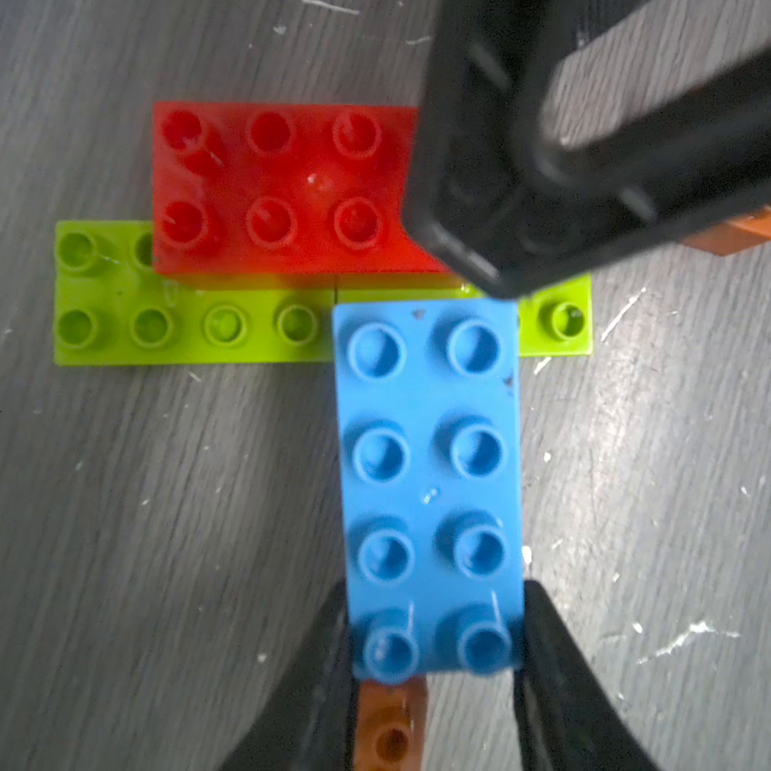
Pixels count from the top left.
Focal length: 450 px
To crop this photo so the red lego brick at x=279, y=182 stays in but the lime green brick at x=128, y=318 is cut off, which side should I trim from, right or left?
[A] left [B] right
[A] left
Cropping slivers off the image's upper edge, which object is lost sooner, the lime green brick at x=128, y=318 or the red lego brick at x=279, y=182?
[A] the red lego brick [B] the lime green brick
[A] the red lego brick
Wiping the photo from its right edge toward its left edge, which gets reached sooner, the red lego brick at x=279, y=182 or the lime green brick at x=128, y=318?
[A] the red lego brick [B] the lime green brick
[A] the red lego brick
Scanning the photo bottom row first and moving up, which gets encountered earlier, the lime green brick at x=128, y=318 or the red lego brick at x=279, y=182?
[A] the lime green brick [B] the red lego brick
[A] the lime green brick
